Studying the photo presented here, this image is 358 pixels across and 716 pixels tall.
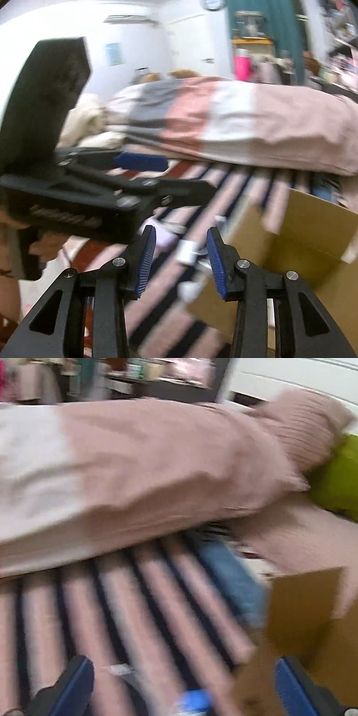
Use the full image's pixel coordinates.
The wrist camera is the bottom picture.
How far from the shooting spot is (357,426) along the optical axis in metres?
0.743

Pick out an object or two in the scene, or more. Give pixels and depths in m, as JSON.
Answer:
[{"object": "pink pillow", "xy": [306, 425], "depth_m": 0.552}, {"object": "open cardboard box", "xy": [334, 634], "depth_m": 0.316}]

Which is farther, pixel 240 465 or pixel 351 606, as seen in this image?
pixel 240 465

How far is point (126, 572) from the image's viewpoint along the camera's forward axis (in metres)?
0.493

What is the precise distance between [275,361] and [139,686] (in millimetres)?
1303

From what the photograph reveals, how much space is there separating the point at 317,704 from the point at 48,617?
390 mm

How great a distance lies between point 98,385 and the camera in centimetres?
241.2

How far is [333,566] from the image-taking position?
1.551ft

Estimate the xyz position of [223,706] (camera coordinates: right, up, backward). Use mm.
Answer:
(54, -204, -301)

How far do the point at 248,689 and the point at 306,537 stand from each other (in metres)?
0.366

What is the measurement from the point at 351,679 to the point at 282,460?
1.331ft

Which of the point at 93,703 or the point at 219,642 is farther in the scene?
the point at 219,642

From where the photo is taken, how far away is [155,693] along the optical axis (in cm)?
30.5

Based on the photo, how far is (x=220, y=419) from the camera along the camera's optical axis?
562mm

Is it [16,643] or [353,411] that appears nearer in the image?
[16,643]

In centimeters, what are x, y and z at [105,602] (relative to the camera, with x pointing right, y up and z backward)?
(-11.5, -9.9, -42.5)

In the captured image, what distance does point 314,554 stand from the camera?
508mm

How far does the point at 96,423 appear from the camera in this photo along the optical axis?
1.729 feet
